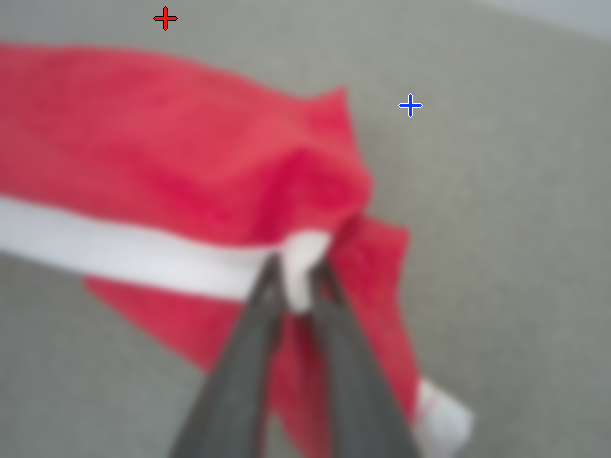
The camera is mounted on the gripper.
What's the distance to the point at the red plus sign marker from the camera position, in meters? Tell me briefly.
0.218 m.
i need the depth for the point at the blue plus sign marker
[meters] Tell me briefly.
Around 0.185 m.
